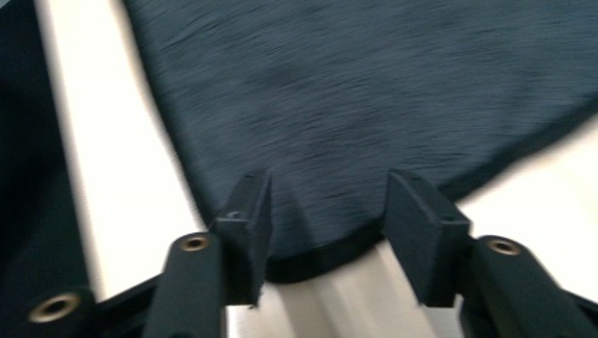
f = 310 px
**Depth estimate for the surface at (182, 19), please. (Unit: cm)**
16.7 centimetres.

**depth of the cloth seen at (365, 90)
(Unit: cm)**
14.3 centimetres.

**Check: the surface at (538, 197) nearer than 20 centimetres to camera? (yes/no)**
Yes.

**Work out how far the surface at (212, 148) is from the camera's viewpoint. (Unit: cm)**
13.4 centimetres.

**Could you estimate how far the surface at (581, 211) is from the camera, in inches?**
4.7 inches.

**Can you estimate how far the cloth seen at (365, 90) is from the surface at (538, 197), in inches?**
3.3 inches.

